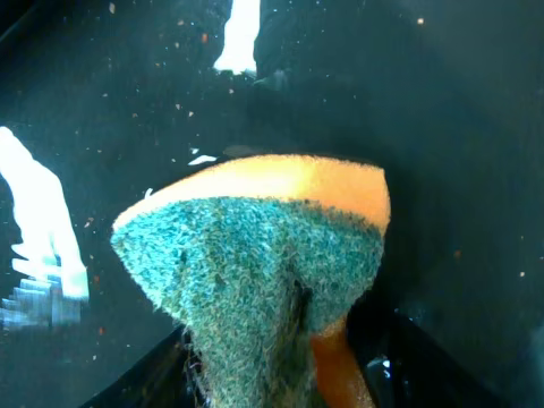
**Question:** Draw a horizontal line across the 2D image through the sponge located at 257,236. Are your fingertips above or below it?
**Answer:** below

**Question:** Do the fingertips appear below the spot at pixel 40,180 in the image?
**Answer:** yes

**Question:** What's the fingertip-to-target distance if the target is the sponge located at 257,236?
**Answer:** 3.7 centimeters

